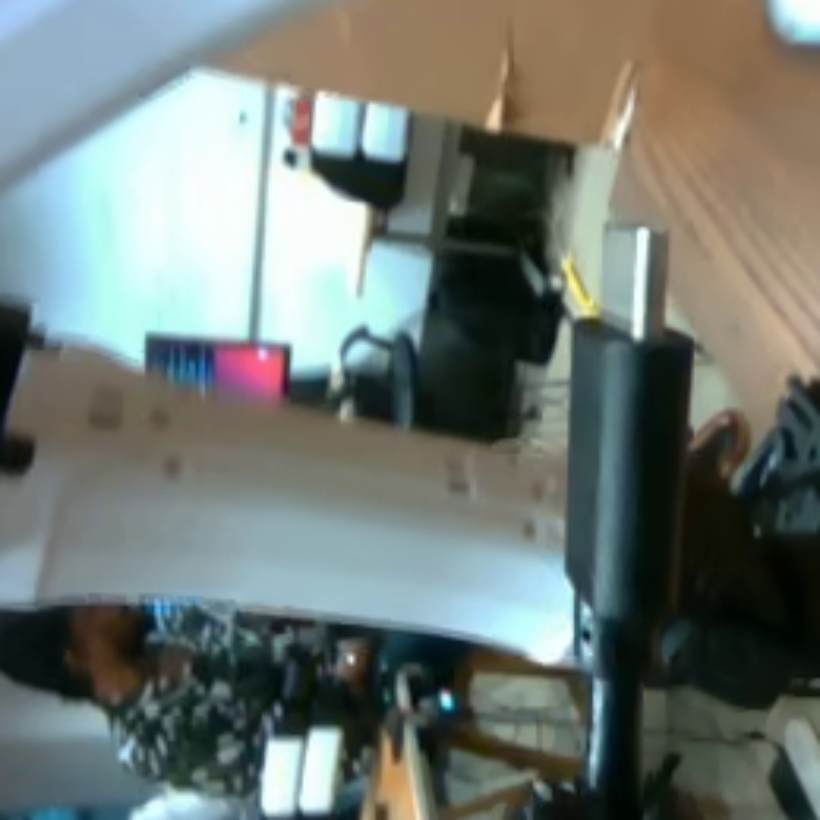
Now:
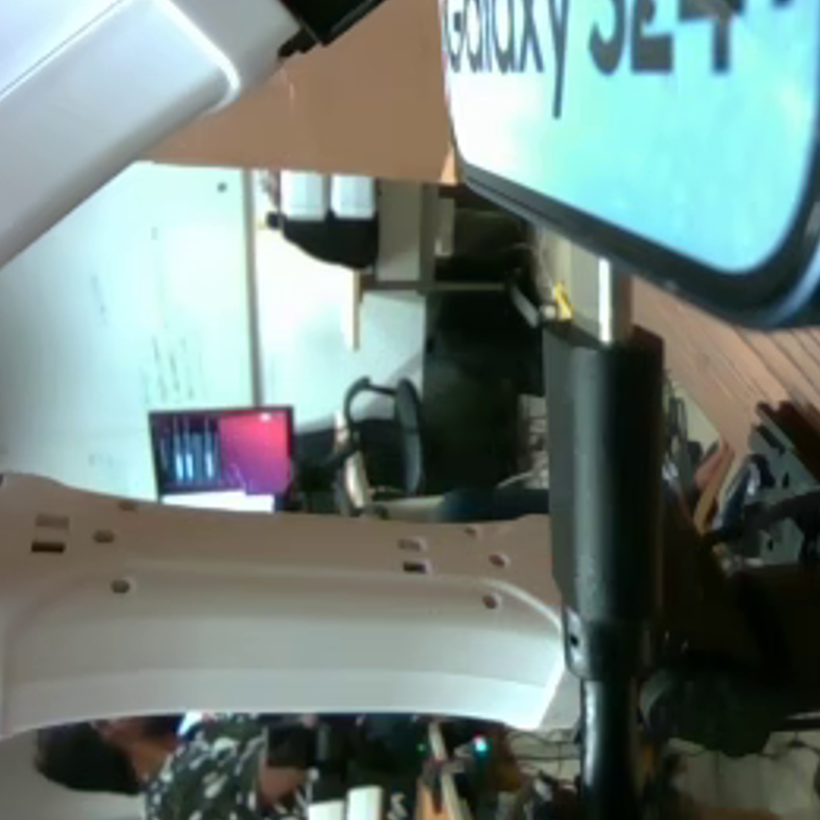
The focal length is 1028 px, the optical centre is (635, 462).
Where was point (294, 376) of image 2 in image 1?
[293, 316]
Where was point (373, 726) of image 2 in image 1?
[345, 669]
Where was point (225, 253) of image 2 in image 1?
[238, 186]
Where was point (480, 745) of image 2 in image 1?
[445, 700]
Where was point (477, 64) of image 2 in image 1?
moved
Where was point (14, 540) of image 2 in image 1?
[71, 409]
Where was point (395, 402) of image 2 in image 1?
[391, 355]
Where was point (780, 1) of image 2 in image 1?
out of view
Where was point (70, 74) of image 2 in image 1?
out of view
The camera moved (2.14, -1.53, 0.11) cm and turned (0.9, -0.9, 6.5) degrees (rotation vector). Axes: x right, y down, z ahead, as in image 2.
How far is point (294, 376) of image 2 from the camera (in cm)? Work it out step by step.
In image 1: (293, 316)
Lens distortion: small
Corrected for the turn = (293, 316) rotated by (-0.9, 0.9, -6.5) degrees = (298, 372)
Shift in x = 298 - 294 = 4 px, too small to triangulate
Estimated depth: about 385.7 cm
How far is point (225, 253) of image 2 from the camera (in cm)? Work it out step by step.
In image 1: (238, 186)
Lens distortion: small
Corrected for the turn = (238, 186) rotated by (-0.9, 0.9, -6.5) degrees = (230, 250)
Shift in x = 230 - 225 = 5 px, too small to triangulate
Estimated depth: about 363.8 cm
